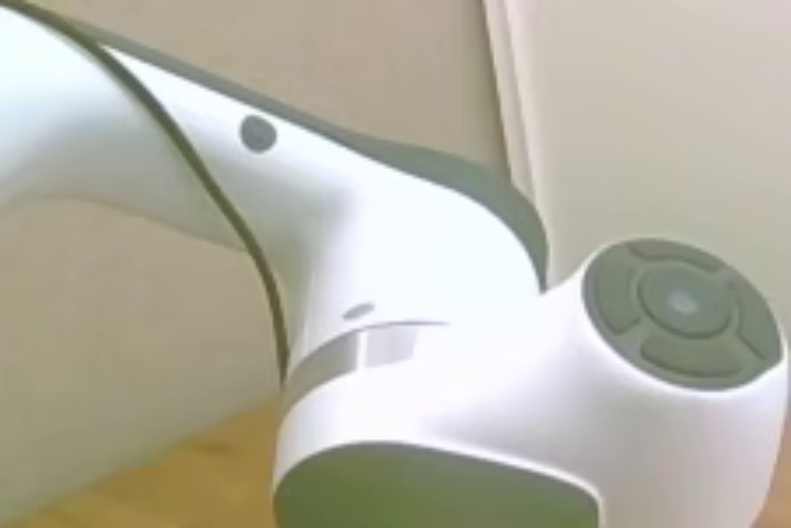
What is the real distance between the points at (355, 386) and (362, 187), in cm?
9.2
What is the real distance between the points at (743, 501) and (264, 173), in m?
0.208
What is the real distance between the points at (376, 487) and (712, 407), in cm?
11.0
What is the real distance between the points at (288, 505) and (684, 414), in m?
0.136
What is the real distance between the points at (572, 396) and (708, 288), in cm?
6.0
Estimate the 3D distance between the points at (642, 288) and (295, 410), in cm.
12.7
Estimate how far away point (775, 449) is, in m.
0.470
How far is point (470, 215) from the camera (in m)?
0.521
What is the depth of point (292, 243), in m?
0.528
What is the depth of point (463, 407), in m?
0.443
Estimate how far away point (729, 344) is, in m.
0.441
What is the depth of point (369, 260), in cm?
49.9
